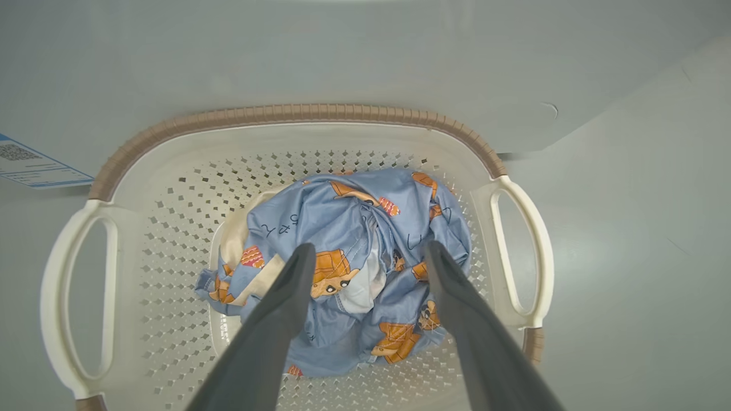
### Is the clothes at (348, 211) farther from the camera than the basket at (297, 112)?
yes

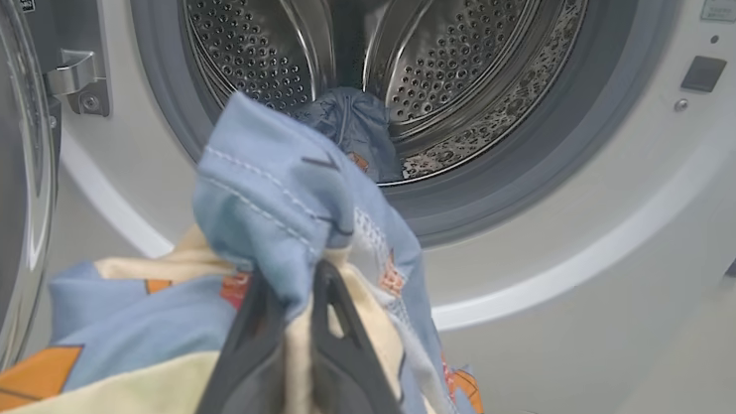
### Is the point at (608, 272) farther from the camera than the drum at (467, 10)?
no

